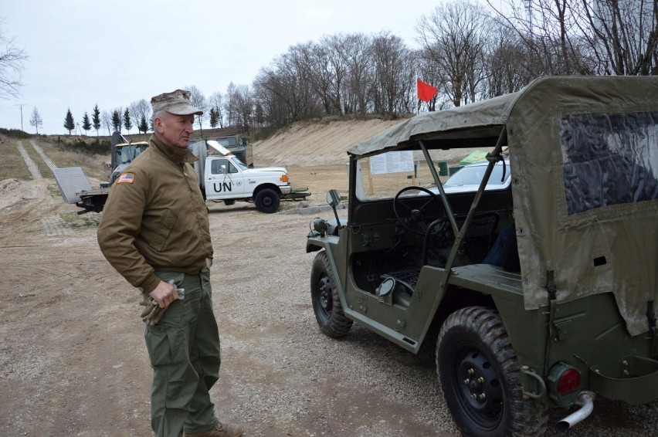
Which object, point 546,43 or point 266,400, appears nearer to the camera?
point 266,400

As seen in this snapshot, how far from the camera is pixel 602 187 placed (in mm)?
2637

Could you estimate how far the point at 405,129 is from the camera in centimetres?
347

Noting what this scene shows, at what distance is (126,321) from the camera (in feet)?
19.2

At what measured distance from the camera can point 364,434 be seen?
3.24 metres

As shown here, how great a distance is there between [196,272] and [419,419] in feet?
5.79

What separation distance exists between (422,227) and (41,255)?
28.2 ft

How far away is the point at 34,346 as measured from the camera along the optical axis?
5.11 metres

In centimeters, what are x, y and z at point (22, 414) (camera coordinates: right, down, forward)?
(-220, 141, 368)

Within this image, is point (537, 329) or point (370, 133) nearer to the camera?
point (537, 329)

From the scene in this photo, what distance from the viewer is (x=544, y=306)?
244cm

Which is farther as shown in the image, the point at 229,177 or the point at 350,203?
the point at 229,177

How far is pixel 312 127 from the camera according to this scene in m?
55.5

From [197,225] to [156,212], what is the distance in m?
0.24

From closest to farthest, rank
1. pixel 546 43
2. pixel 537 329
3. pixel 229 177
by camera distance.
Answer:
pixel 537 329 < pixel 546 43 < pixel 229 177

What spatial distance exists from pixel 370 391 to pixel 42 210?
1712 centimetres

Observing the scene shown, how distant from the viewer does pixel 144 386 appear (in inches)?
162

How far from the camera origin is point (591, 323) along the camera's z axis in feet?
8.46

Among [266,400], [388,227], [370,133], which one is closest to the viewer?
[266,400]

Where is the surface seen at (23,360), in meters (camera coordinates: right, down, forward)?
(-2.82, 1.31, 4.75)

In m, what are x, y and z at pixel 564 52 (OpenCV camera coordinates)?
(2.49, -1.75, 5.42)

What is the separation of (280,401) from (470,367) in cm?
147

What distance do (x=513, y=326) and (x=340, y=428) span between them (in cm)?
137
